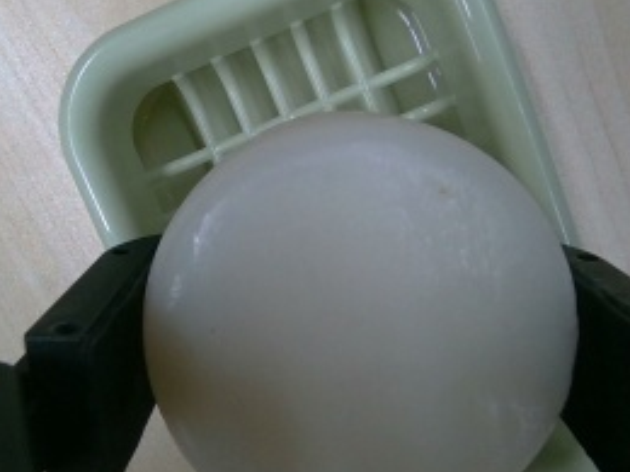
Any idea how far the white ball at column 359, row 313 is from the spot at column 519, row 311? No need to be exact. ~2 centimeters
What's the depth to the spot at column 519, row 311? No need to be exact. Estimated at 7 centimeters.
Estimate depth: the white ball at column 359, row 313. No need to be exact. Roughly 7 centimeters.
Please tell me the depth of the spot at column 388, row 124 as seen from the camera. No need to be exact. The spot at column 388, row 124 sits about 7 centimeters away.
Depth estimate for the spot at column 502, row 381, please. No need to be exact. Depth: 8 centimeters.
Tell me how far it is between the spot at column 430, row 407 and the spot at column 190, row 257. No need to be exact. roughly 4 centimeters
What distance separates the spot at column 190, row 257 from the camera? No need to be exact. Roughly 7 centimeters from the viewpoint.
